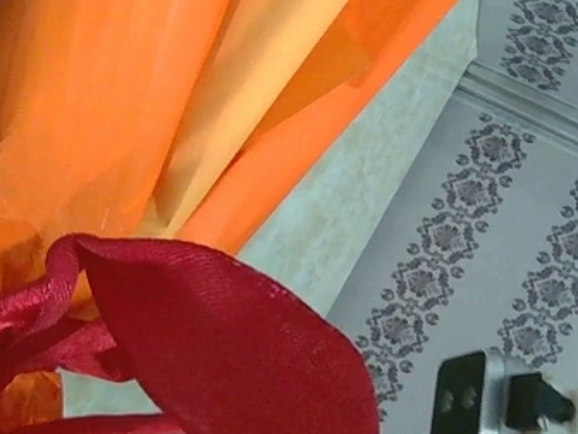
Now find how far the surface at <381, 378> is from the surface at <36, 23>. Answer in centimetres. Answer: I get 65 centimetres.
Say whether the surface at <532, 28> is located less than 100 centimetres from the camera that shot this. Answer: yes
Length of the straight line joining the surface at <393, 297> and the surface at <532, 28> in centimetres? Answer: Somewhere around 32 centimetres.
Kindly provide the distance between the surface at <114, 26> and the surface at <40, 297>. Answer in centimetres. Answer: Roughly 6 centimetres in a straight line.
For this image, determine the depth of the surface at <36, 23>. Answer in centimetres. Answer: 13 centimetres, roughly.
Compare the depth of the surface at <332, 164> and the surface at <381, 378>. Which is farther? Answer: The surface at <381, 378> is farther.
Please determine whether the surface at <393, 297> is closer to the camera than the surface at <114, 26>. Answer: no
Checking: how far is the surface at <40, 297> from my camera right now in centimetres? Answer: Estimated at 14 centimetres.
